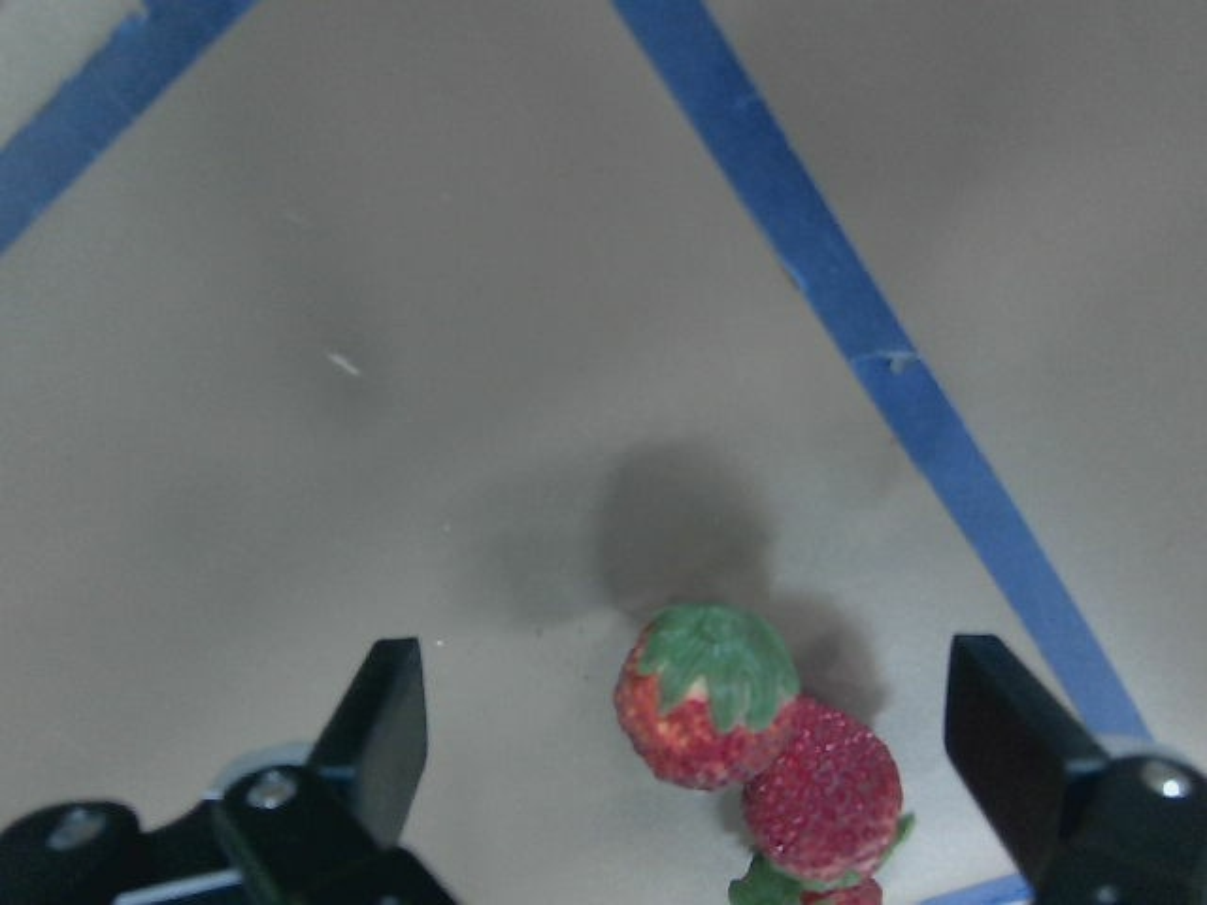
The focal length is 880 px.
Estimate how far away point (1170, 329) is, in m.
0.134
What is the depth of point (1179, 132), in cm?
12.0
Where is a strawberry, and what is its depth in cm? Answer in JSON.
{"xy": [706, 689], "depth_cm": 14.8}
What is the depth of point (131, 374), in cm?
15.2
